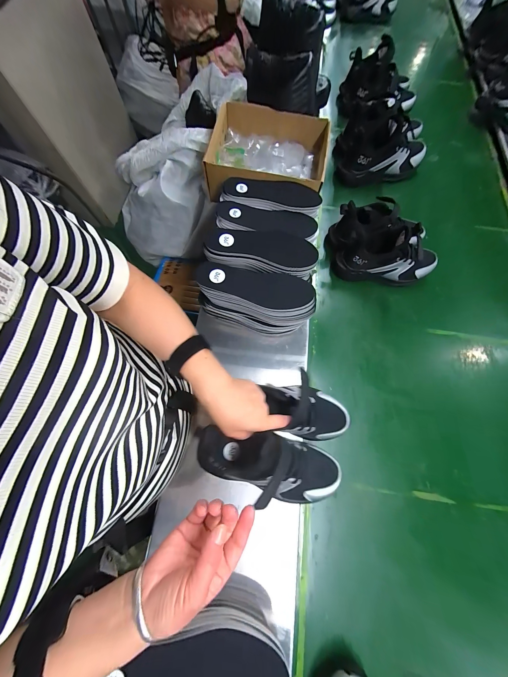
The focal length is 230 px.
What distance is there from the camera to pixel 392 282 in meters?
0.54

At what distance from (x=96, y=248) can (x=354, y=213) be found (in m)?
0.51

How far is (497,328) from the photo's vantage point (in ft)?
1.84

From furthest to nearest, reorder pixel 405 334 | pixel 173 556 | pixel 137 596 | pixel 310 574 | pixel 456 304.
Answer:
pixel 456 304 > pixel 405 334 > pixel 310 574 > pixel 173 556 > pixel 137 596

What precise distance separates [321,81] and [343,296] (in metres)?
0.67

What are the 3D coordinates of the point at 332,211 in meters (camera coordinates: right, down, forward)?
(0.215, -0.350, 0.629)

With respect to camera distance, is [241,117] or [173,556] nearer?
[173,556]

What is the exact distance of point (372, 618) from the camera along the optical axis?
0.36m

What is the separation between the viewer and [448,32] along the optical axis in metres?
0.98

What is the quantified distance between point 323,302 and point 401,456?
35.1cm

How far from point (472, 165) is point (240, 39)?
0.93 m

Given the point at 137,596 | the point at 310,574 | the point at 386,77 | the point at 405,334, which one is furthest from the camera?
the point at 386,77

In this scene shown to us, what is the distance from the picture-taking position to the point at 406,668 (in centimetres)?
34.0

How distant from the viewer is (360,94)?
73.2 centimetres

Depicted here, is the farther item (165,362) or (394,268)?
(394,268)

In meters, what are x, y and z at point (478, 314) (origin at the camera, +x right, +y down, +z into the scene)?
(0.552, -0.060, 0.566)

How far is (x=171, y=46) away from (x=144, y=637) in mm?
1487

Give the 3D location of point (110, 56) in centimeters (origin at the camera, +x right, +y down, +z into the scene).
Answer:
(-77.6, -152.8, 124.3)

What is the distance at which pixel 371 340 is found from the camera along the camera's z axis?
19.82 inches

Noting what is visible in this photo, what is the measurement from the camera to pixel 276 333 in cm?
48.4

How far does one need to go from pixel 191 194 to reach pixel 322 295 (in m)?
0.59

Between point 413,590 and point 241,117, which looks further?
point 241,117

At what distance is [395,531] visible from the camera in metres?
0.40
